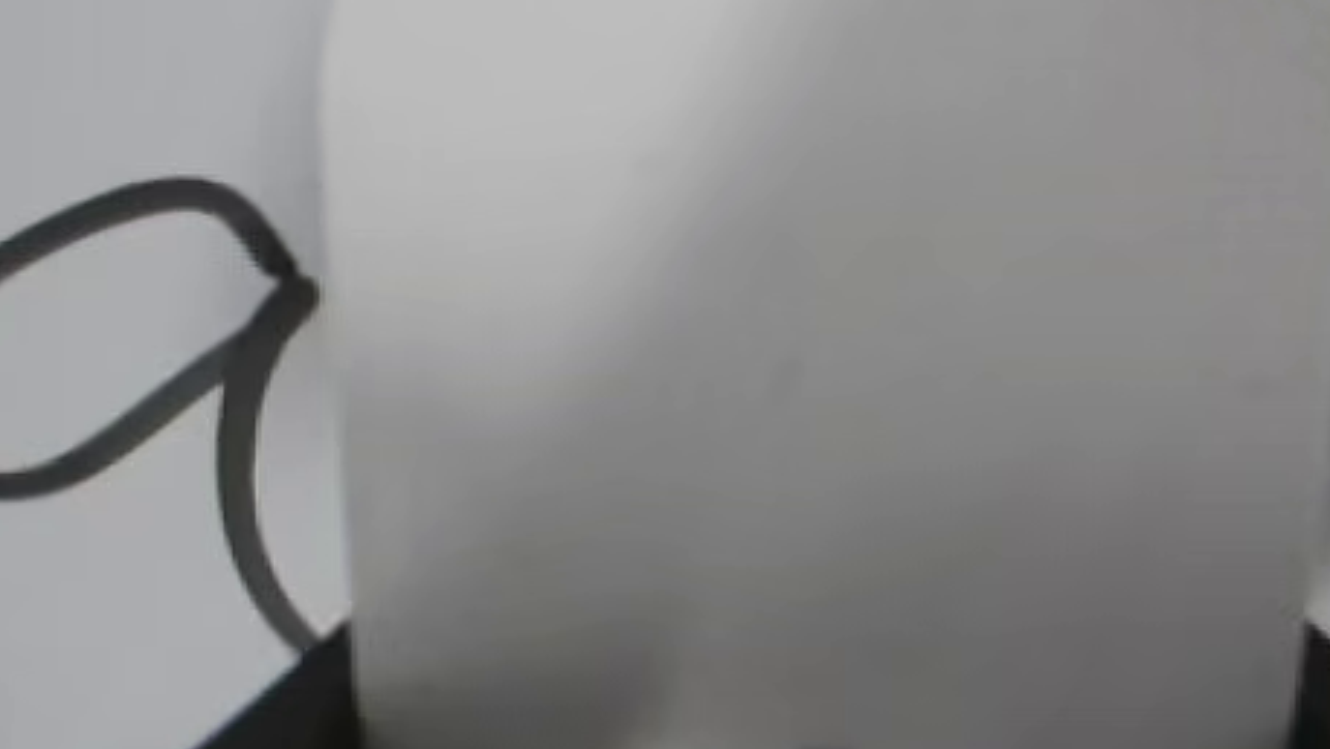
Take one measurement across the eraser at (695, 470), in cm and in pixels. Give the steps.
Actual size ~ 6.1 cm
Edges: (344, 470), (1328, 470)
Size in the image = 1328 - 344 = 984 px
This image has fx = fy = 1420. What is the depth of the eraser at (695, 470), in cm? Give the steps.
Depth = focal length * actual size / size in the image = 1420 * 6.1 / 984 = 8.8 cm
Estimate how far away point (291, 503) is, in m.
0.153
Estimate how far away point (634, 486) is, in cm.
8.7
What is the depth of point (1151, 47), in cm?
8.1
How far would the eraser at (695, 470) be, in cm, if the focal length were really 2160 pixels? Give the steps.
Depth = focal length * actual size / size in the image = 2160 * 6.1 / 984 = 13.4 cm
